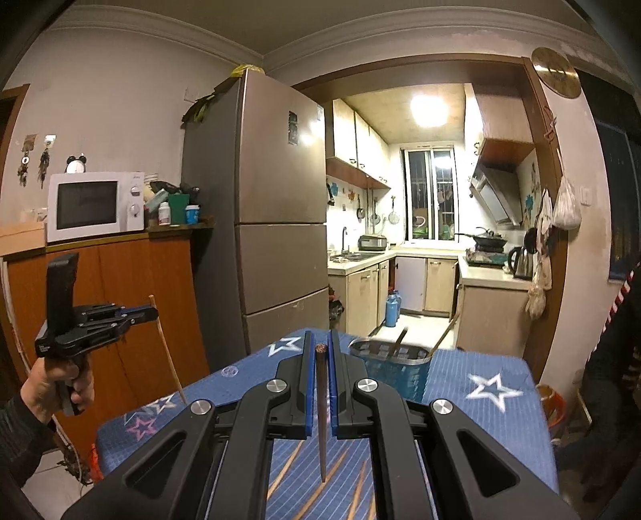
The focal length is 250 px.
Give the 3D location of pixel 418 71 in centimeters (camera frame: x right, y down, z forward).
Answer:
(59.5, -121.7, 102.1)

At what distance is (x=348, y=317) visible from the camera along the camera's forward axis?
1.820m

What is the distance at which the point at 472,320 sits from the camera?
1300 mm

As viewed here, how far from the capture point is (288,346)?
0.740 m

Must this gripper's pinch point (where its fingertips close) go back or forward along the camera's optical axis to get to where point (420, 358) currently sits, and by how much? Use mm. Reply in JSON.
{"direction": "forward", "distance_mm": 280}

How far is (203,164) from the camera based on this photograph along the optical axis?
995mm

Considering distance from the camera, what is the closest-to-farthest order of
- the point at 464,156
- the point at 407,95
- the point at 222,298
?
the point at 222,298 → the point at 407,95 → the point at 464,156

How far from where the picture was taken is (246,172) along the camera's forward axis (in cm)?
84.6

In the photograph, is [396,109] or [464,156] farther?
[464,156]

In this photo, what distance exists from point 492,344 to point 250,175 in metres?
1.642

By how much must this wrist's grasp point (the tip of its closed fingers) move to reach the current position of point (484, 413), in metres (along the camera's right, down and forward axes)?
(0.325, 0.243, 0.218)

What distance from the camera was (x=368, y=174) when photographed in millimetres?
2416

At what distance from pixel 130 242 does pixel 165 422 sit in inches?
26.31

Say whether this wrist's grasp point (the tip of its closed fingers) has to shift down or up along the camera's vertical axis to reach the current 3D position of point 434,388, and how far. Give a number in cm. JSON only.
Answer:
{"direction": "down", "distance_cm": 22.4}

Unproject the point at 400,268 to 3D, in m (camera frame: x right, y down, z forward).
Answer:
(0.997, -0.056, 2.926)

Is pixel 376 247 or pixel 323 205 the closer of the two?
pixel 323 205

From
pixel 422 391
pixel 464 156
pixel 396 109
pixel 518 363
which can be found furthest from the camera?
pixel 464 156

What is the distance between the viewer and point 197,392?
47.4 cm

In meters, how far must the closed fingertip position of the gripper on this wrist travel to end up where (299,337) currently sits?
0.701

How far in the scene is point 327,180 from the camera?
2487 mm

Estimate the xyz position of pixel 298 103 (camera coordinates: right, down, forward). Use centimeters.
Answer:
(-10.1, -83.8, 100.6)

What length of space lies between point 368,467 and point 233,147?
104.6cm

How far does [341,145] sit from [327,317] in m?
1.438

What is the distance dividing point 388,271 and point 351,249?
0.569m

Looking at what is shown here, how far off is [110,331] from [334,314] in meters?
1.593

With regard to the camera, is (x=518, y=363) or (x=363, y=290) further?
(x=363, y=290)

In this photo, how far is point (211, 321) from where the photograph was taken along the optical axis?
3.605 feet
